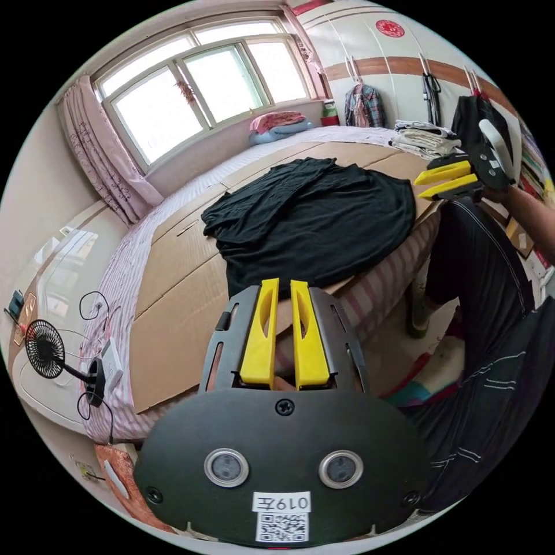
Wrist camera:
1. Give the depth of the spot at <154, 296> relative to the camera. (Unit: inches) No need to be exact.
21
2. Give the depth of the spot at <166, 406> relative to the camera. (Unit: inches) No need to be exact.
11
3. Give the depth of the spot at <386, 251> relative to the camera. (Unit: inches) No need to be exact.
13
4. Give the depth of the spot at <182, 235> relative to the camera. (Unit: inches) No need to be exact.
30
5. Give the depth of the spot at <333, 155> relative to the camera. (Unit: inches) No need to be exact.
31
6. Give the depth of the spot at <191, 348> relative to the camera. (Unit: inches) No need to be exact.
13
